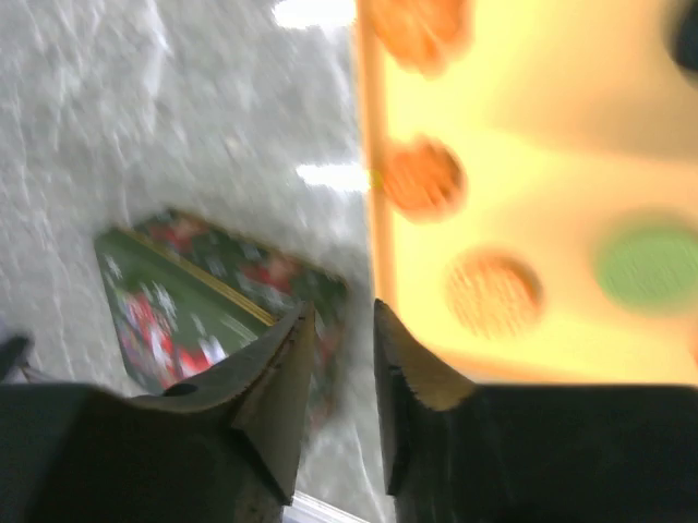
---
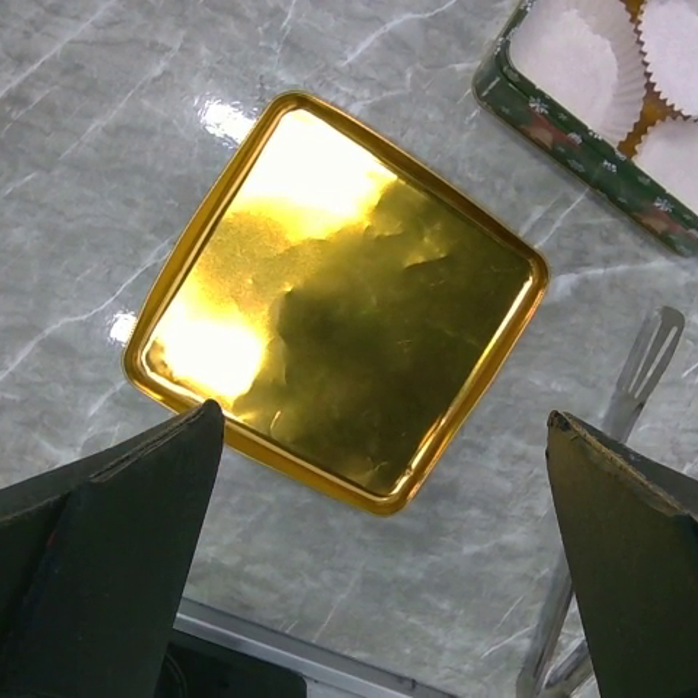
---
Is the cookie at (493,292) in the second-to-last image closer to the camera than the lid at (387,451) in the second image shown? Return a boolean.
true
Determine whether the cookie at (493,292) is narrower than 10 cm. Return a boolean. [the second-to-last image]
true
